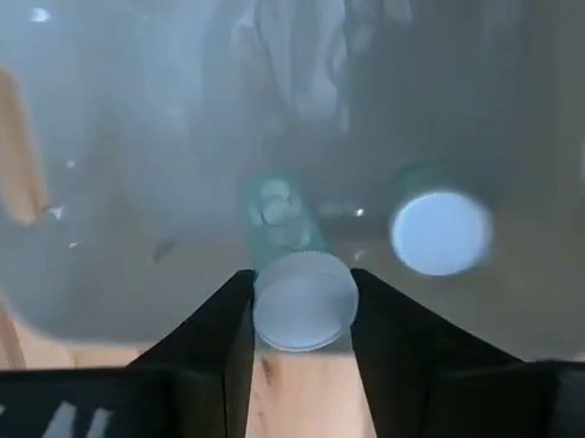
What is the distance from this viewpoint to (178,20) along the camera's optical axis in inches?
6.78

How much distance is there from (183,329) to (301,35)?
0.138 m

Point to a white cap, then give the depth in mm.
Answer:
(300, 298), 91 mm

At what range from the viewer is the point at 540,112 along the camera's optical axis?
0.160 meters

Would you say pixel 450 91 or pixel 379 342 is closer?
pixel 379 342

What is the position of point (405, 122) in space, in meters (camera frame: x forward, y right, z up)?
(0.169, 0.047, 0.041)

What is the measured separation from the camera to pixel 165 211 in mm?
200

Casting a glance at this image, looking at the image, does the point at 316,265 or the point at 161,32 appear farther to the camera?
the point at 161,32

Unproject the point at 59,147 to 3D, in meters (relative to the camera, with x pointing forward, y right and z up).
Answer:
(0.199, -0.123, 0.038)

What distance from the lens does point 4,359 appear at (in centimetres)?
25.4

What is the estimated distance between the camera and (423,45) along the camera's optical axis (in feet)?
0.522

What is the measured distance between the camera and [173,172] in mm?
193

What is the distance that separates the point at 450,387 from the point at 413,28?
0.473 ft

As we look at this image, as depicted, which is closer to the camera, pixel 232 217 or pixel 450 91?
pixel 450 91

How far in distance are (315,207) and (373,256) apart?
3.6 cm

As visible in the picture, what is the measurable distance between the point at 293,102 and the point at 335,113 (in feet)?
0.063

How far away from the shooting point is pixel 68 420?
0.034 m

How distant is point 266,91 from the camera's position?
0.174 metres
